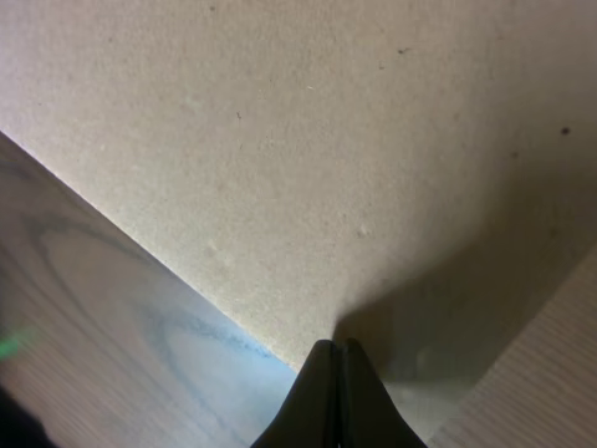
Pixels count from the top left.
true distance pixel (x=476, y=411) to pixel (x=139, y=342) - 0.218 m
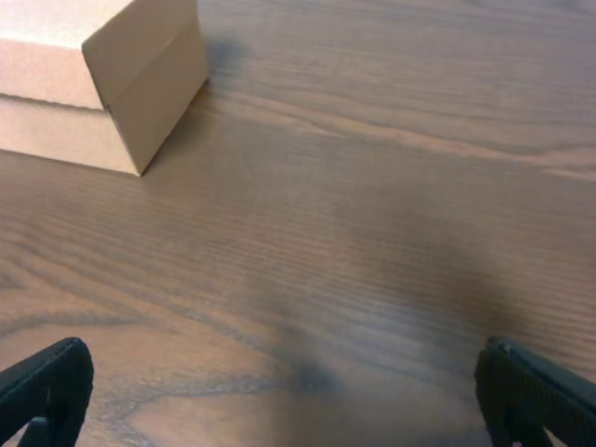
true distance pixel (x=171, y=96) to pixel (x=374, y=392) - 0.251 m
